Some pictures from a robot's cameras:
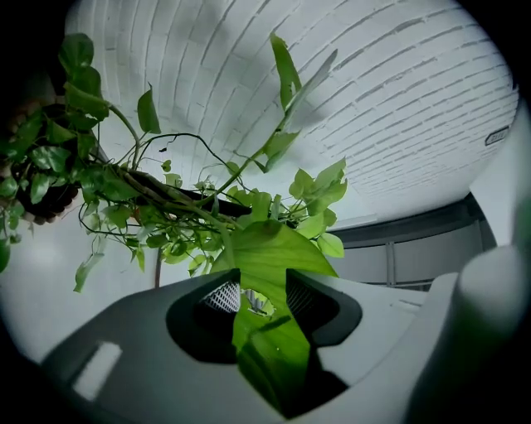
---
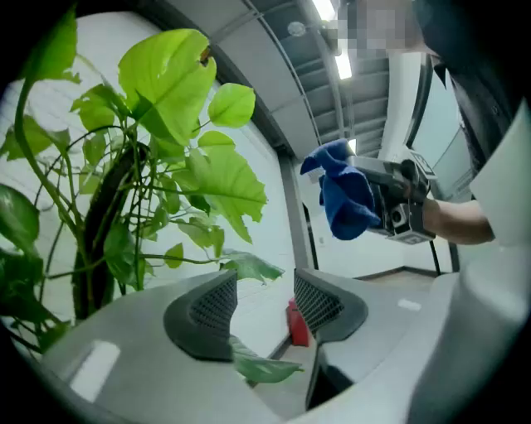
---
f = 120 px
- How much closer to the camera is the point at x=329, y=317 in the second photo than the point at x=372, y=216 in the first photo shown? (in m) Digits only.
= 1.176
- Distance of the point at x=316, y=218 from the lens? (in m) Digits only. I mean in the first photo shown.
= 0.411
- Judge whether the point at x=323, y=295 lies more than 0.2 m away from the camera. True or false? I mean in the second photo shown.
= false
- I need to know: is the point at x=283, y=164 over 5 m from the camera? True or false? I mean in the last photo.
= false
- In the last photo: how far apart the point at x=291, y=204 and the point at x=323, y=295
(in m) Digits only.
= 2.078
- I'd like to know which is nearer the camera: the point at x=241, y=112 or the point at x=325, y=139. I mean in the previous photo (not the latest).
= point at x=241, y=112
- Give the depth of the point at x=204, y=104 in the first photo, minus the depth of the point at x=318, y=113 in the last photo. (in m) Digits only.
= -1.557
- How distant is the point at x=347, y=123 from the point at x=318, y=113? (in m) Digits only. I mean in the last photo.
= 0.696
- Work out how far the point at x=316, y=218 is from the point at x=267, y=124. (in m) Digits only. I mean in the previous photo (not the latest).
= 0.389
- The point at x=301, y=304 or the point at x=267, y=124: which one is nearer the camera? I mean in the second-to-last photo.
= point at x=301, y=304
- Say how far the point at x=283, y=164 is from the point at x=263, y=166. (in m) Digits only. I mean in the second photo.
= 0.857
